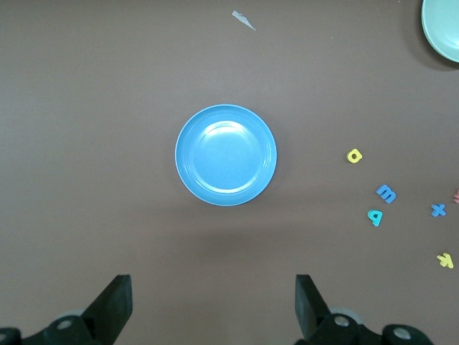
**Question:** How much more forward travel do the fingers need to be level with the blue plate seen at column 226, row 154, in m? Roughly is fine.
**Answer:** 0.40 m

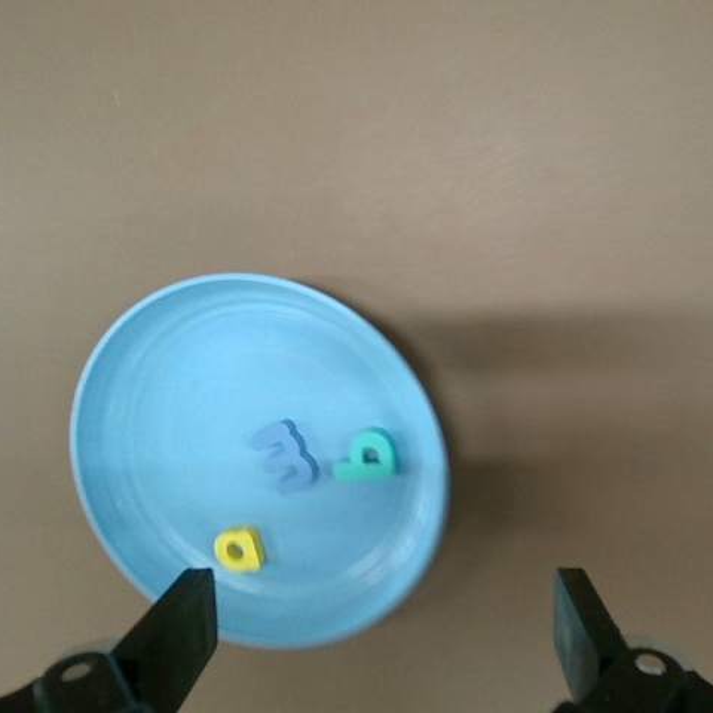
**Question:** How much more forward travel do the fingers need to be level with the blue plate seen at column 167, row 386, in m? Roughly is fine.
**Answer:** 0.14 m

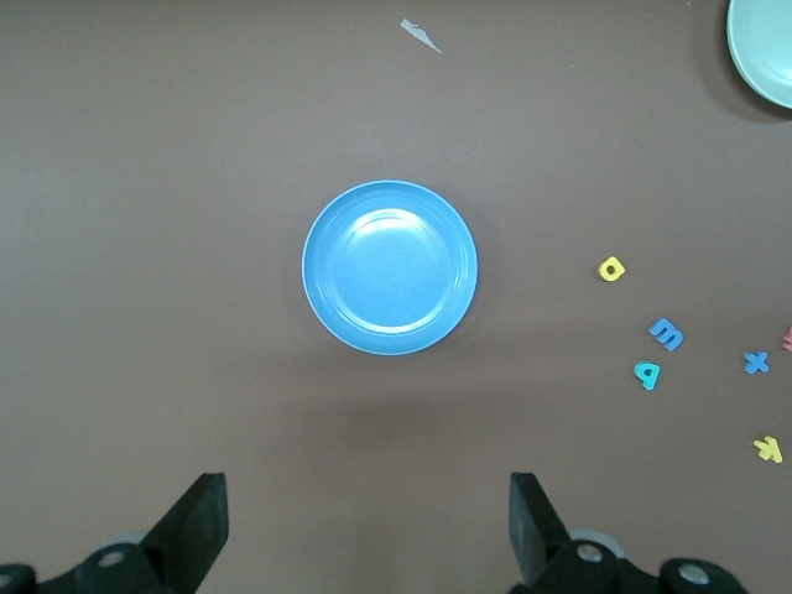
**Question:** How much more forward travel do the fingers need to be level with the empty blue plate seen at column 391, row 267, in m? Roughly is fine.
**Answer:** 0.40 m

